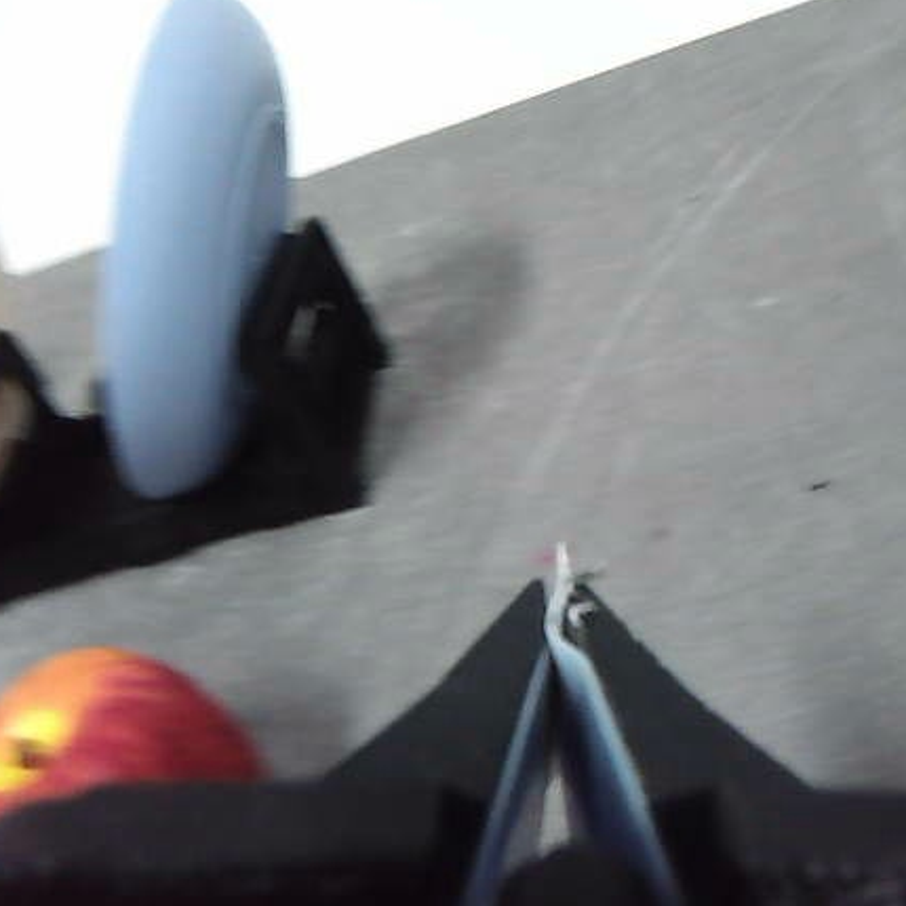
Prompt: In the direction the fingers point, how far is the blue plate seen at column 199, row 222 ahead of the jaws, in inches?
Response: 7.2 in

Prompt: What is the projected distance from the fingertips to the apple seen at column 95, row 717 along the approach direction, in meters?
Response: 0.072 m

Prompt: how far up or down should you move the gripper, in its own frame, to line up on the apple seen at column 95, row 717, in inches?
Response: 3.0 in down

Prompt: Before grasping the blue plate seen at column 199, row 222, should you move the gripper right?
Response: nope

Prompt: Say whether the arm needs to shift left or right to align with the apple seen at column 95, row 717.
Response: left

